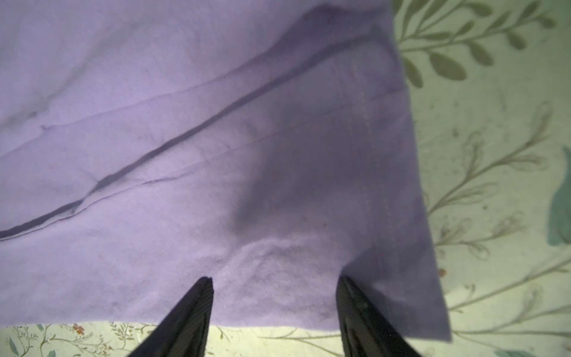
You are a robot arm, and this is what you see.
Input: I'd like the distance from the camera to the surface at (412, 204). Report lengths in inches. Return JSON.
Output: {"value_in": 3.3}
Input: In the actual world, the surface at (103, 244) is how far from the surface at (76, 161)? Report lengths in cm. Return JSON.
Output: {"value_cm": 5.2}
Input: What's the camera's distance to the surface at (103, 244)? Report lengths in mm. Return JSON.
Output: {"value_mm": 132}
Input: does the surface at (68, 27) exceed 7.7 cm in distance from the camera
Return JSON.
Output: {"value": true}
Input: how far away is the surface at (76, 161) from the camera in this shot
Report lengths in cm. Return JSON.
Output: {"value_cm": 12.2}
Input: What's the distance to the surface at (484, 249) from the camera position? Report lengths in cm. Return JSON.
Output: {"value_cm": 8.2}
